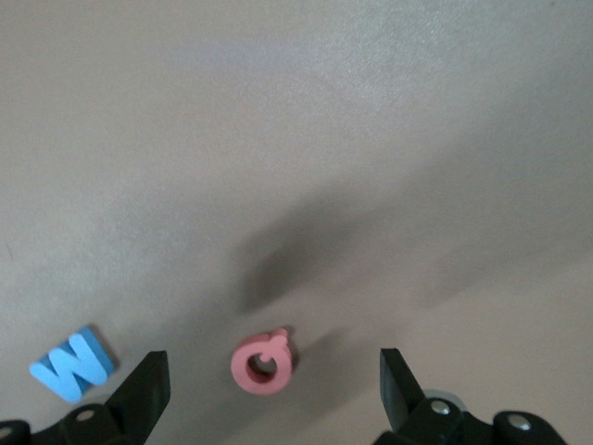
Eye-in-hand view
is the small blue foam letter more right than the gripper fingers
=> no
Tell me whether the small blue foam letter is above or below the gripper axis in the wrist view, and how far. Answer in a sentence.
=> The up/down move of the end effector in its own frame that lines it up with the small blue foam letter is 0.8 in down.
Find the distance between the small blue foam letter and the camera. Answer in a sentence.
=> Looking through the camera, the small blue foam letter is about 7.6 in away.
